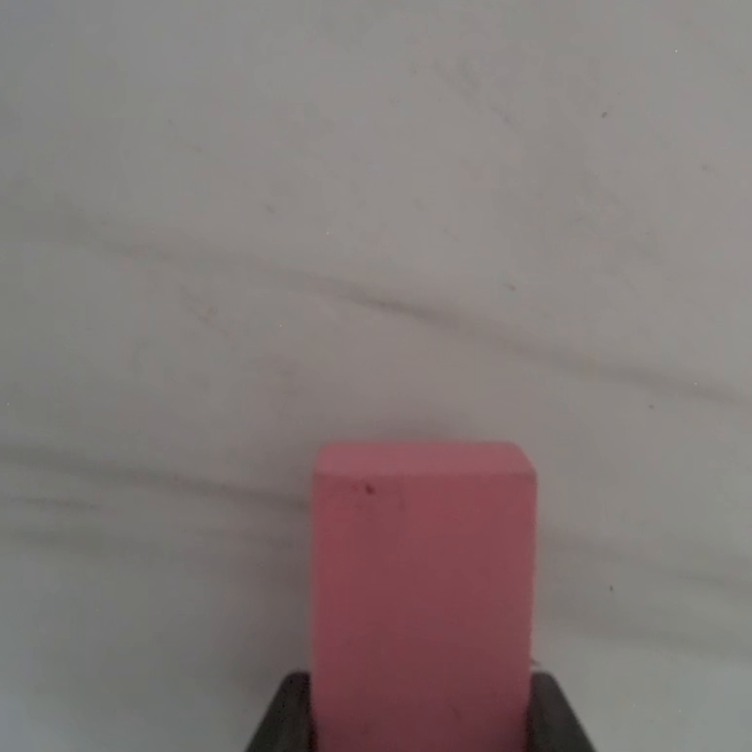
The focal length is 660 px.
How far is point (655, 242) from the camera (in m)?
0.117
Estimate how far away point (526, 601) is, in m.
0.083
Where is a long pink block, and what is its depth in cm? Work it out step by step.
Pixel: (424, 515)
Endpoints: (311, 690), (528, 690)
Apparent size = 528 - 311 = 217 px
True size ~ 2.7 cm
Depth = focal length * true size / apparent size = 660 * 2.7 / 217 = 8.2 cm
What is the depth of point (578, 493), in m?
0.113
